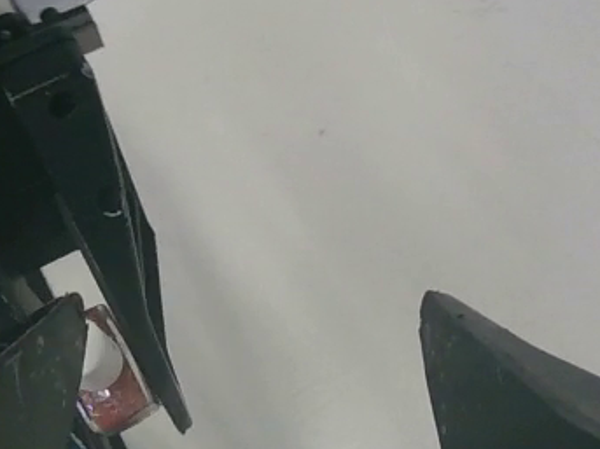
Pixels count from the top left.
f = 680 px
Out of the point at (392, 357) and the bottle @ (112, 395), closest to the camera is the bottle @ (112, 395).
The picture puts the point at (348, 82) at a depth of 62.1 centimeters.
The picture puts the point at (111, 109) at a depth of 64.7 centimeters.
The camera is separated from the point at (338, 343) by 51.8 centimeters.
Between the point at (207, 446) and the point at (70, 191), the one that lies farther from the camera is the point at (207, 446).
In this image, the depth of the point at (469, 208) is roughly 55.2 centimeters.
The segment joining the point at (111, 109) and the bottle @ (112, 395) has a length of 49.8 centimeters.
